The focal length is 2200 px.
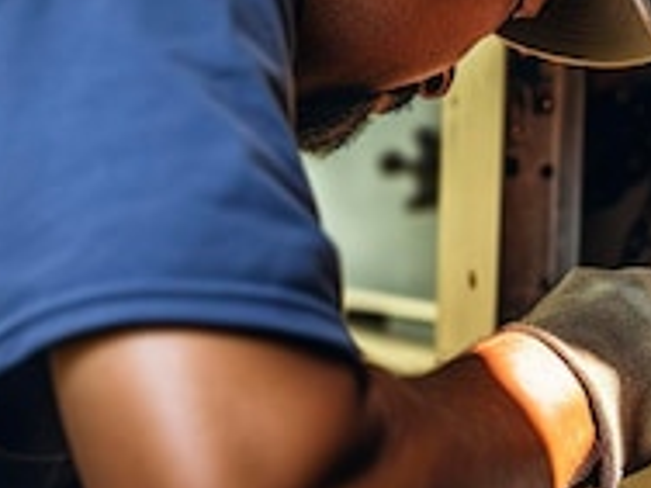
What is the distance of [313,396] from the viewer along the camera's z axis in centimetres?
101

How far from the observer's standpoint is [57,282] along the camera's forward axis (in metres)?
0.98

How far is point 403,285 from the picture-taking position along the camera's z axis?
1992 millimetres

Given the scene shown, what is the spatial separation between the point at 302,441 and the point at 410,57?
0.42 metres

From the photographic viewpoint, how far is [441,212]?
1821mm

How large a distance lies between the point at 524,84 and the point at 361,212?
0.96ft

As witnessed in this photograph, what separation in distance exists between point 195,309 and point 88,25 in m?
0.14

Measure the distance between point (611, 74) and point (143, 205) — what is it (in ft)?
2.98

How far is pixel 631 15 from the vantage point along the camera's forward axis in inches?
57.8

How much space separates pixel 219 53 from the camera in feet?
3.34

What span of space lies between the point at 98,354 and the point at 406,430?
0.18 m

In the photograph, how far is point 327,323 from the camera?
102cm

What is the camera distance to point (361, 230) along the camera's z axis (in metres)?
2.04

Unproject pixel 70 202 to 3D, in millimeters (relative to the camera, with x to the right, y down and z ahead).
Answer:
(-113, -19, 981)

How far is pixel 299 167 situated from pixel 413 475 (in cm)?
17

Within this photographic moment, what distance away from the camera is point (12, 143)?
100cm

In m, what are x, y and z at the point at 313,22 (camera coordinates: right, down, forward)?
(-0.01, -0.13, 1.31)

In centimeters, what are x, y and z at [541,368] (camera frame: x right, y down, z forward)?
(13, 7, 127)
